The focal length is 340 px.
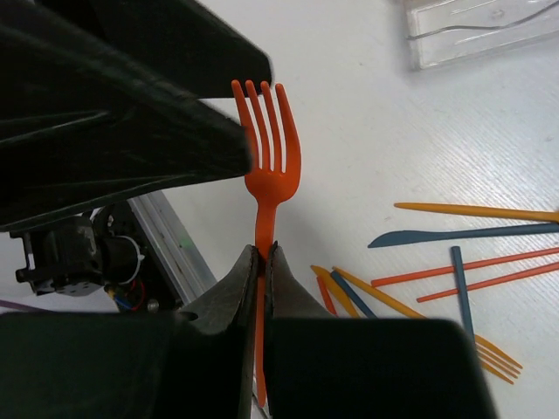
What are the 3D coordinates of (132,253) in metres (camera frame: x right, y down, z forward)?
(-0.194, 0.051, 0.449)

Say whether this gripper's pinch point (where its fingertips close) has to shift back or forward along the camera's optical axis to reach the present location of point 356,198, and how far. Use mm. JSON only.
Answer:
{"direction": "forward", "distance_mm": 210}

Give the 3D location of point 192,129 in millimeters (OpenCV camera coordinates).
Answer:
(-22, -21, 85)

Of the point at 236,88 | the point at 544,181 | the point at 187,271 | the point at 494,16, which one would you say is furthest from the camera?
the point at 187,271

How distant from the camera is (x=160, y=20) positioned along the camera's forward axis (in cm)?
11.4

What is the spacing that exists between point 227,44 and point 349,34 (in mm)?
317

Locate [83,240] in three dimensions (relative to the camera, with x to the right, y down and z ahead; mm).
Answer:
(-213, 28, 368)

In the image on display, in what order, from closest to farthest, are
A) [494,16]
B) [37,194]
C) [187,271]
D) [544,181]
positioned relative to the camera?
1. [37,194]
2. [544,181]
3. [494,16]
4. [187,271]

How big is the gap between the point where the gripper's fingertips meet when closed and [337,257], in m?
0.225

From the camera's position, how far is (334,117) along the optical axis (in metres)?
0.380

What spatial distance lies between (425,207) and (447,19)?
0.623 ft

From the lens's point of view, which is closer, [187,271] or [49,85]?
[49,85]

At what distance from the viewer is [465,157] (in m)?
0.319

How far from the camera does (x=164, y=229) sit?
18.87 inches

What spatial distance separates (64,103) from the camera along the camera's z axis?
0.080 metres

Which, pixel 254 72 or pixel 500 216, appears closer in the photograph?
pixel 254 72

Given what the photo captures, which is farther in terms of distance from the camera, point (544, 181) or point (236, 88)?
point (544, 181)

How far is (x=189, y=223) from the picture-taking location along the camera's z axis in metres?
0.455

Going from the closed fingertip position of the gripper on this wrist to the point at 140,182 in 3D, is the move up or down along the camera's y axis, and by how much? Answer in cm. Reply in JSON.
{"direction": "up", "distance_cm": 2.6}

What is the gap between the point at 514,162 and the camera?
0.302 metres

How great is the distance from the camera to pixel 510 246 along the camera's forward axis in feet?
0.972

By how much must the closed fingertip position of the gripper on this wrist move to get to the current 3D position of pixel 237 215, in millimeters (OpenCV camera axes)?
(-46, -16, 274)

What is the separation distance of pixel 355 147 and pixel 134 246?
1.026ft

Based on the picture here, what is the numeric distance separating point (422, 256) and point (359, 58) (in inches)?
8.80

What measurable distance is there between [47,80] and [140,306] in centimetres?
43.8

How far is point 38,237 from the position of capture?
1.146 feet
